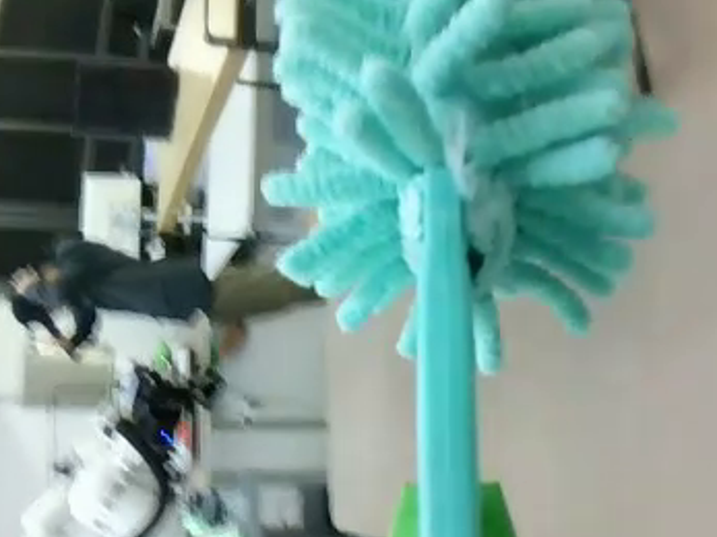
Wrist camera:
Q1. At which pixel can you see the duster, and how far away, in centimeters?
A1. column 441, row 81, 14.4 centimetres

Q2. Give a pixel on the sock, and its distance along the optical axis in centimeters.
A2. This photo doesn't show any sock.

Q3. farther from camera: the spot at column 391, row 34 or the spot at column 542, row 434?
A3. The spot at column 542, row 434 sits farther back.

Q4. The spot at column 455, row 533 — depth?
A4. Somewhere near 11.2 centimetres.

